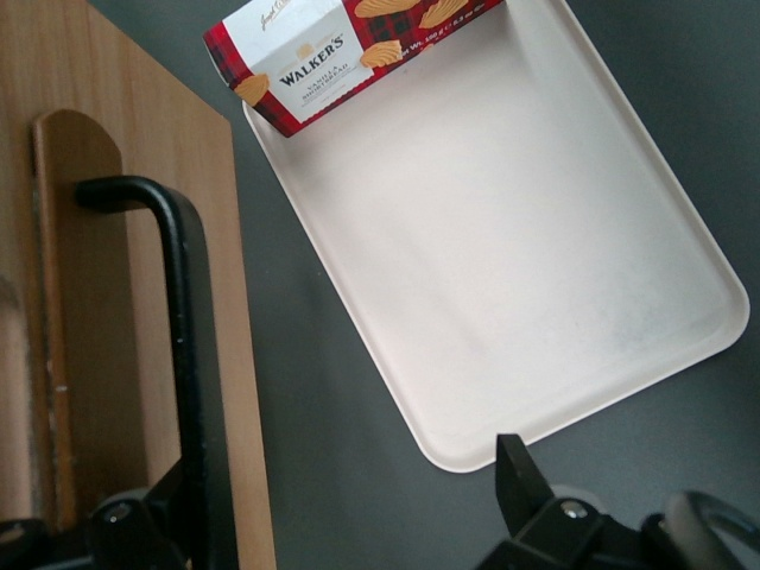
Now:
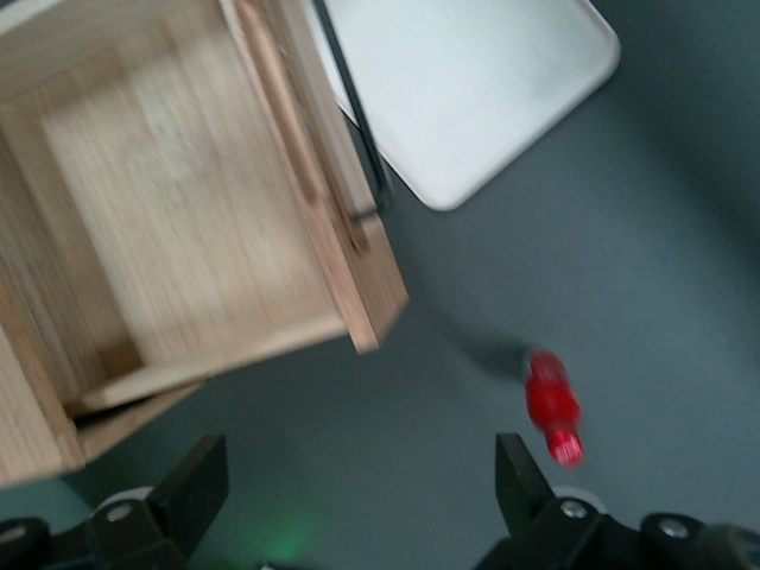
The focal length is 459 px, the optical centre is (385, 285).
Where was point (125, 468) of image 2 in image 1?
out of view
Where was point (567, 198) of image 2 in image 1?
[636, 502]
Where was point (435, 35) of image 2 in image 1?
[491, 226]
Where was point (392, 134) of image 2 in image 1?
[400, 342]
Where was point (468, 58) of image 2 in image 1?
[531, 270]
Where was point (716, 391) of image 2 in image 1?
out of view
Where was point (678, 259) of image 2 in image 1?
out of view
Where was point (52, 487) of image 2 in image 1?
out of view
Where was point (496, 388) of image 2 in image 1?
out of view
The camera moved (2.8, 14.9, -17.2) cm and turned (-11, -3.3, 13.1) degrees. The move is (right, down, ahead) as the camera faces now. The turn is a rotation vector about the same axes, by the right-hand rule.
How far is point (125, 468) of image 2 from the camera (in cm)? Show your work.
Match in image 1: out of view, so can't triangulate
Depth ≈ 75.1 cm
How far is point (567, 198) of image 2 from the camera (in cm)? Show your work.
Match in image 1: (636, 502)
Lens distortion: small
Corrected for the turn = (636, 502) rotated by (11, 3.3, -13.1) degrees = (688, 346)
Shift in y = 346 − 198 = 148 px
Pixels from centre = 346 − 285 = 61 px
Depth = (focal length × move down − pixels from centre × move ahead) / shift = (459 × 14.9 − 61 × (-17.2)) / 148 = (6839.1 − (-1049.2)) / 148 = 7888.3 / 148 = 53.3 cm
